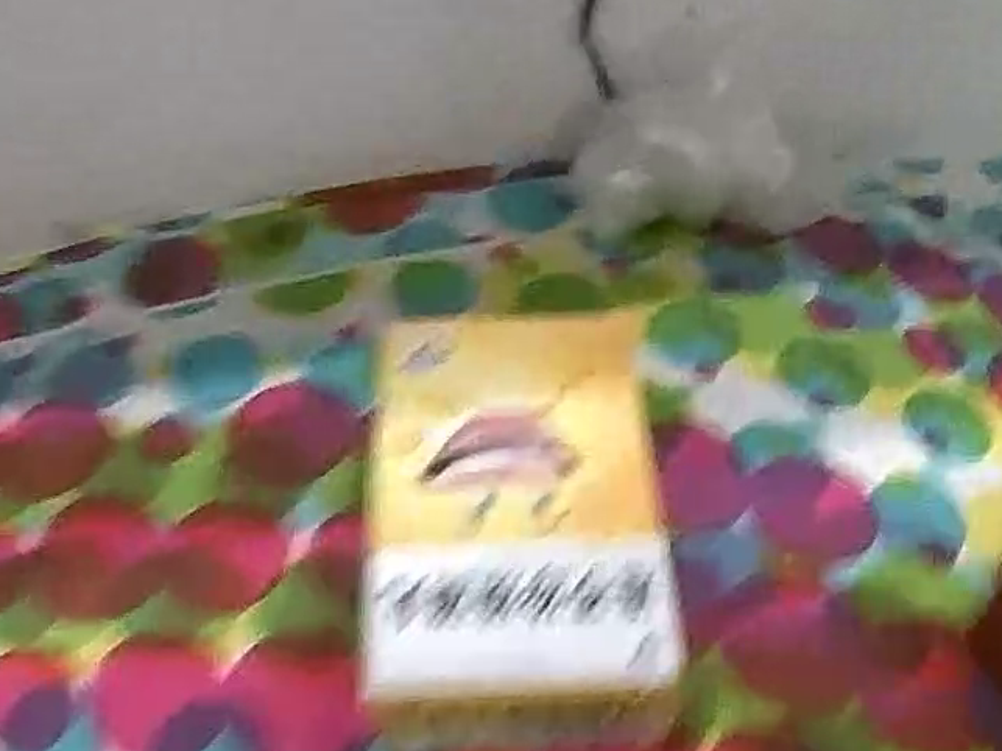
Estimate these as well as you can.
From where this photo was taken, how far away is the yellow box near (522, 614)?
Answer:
About 6.1in
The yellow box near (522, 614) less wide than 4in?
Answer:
Yes
